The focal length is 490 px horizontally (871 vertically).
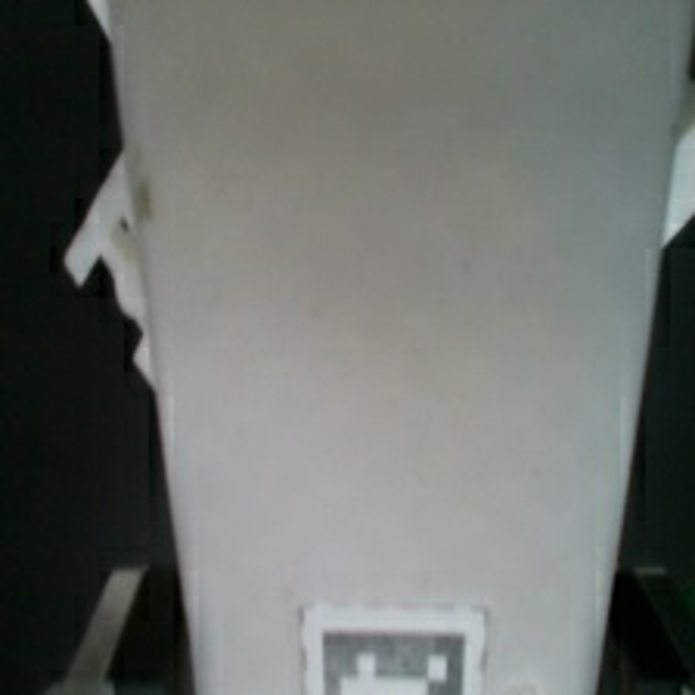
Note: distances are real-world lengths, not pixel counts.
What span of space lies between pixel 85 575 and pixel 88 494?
0.103 ft

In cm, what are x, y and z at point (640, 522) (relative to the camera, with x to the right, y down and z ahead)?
(16.4, 5.8, 28.1)

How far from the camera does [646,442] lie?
0.27 m

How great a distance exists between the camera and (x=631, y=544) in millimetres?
285

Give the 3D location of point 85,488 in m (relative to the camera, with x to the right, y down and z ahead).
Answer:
(-0.137, 0.042, 0.253)

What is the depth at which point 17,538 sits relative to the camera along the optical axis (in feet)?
0.85

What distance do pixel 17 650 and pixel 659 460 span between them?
36.7 centimetres

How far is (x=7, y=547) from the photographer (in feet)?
0.86

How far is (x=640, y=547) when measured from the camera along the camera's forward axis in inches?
11.25

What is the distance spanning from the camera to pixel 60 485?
25.3 centimetres

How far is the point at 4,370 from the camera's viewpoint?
9.24 inches

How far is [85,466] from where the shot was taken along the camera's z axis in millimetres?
250

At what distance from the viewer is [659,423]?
263 millimetres

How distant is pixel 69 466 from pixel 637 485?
0.996 feet

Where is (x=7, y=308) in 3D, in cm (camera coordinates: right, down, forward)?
(-15.9, -0.9, 22.7)
